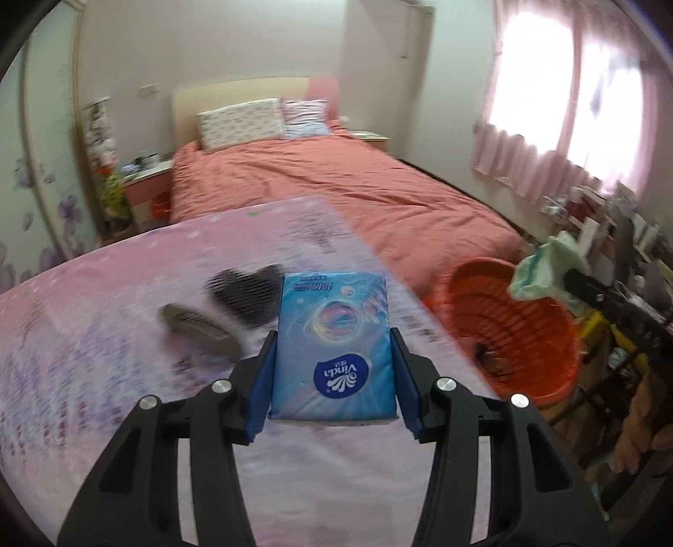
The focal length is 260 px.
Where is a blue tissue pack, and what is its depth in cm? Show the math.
Position in the image: (334, 344)
Opposite edges: (276, 347), (391, 347)
Span in pixels = 391 - 276 = 115 px
Physical span ≈ 4.8 cm
Depth = focal length × physical span / span in pixels = 260 × 4.8 / 115 = 10.9 cm
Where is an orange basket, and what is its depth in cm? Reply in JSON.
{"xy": [525, 336], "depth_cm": 38.3}
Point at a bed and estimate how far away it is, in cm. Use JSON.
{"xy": [336, 189], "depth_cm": 114.2}
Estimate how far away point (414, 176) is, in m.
1.383
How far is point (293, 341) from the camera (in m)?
0.106
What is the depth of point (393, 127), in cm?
259.2
